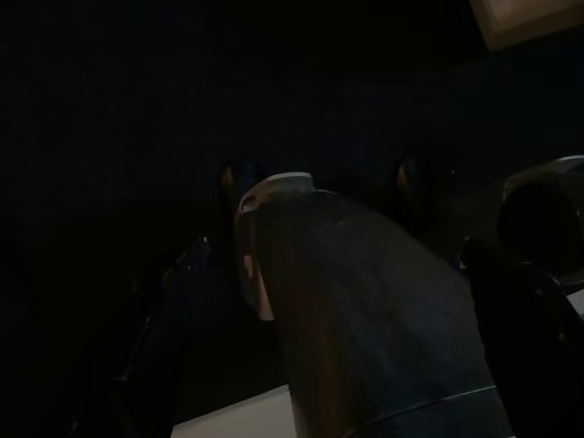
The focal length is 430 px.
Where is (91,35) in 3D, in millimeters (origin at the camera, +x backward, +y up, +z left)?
(-539, 229, 250)

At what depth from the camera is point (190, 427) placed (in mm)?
655

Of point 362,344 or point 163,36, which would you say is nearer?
point 362,344

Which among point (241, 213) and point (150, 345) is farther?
point (241, 213)

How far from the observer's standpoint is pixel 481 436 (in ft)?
0.31

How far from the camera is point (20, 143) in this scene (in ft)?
1.81

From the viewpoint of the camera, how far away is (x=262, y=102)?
597 mm

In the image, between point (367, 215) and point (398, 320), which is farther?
point (367, 215)

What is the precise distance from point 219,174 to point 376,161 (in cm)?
23.7

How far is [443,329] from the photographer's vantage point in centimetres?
12.2

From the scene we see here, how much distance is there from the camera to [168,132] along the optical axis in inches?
22.86

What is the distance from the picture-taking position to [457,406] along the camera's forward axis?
0.324 ft

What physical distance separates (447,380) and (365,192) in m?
0.58

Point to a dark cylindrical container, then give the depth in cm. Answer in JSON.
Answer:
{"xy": [361, 318], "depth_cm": 13.0}

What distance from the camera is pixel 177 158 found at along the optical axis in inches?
23.28

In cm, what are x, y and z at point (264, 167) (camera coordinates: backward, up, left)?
(-61.9, 7.4, 3.9)

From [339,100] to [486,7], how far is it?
25.4 centimetres
